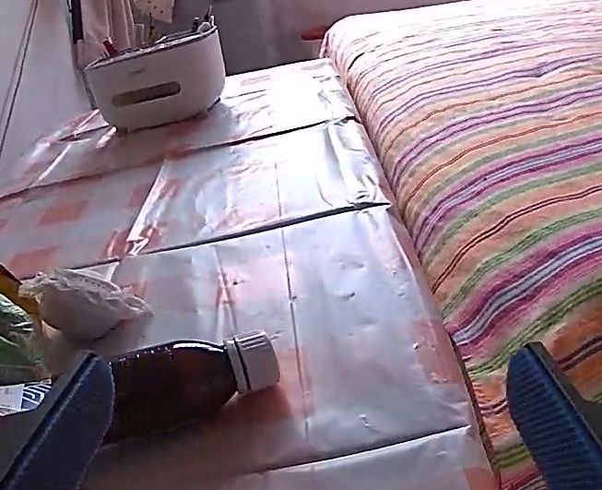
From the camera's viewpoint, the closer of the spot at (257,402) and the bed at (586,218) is the spot at (257,402).
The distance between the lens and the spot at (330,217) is 0.453 m.
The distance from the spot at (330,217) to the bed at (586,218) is 0.199 m.
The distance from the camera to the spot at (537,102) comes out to 0.582 m.
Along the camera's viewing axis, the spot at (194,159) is 0.663 m out.
